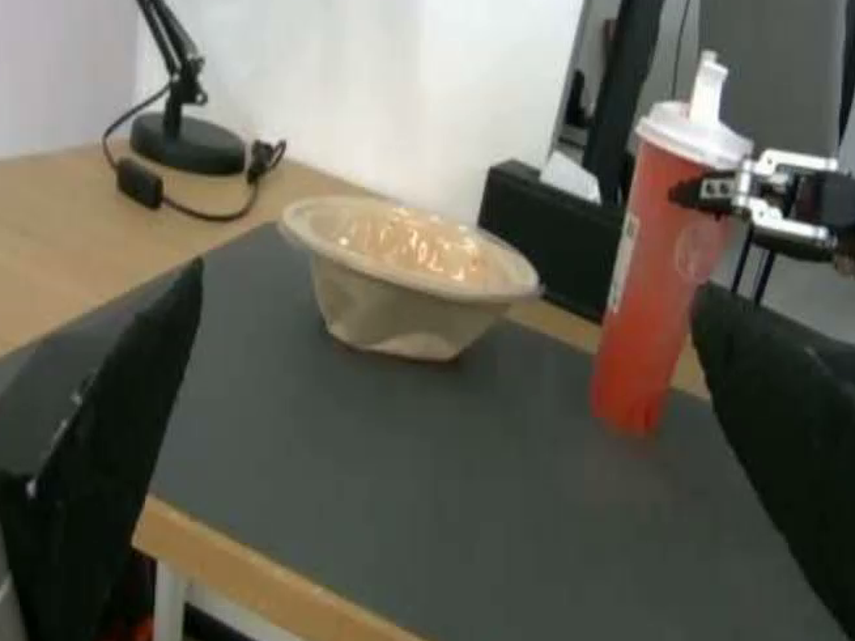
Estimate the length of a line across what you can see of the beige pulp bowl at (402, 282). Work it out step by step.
Real size ≈ 12.2 cm
Edge pixels: (384, 352), (421, 211)
Size in the image = √((421 − 384)² + (352 − 211)²) = 146 px
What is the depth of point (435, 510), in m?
0.384
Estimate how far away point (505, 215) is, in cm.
74.2
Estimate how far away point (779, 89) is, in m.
1.751
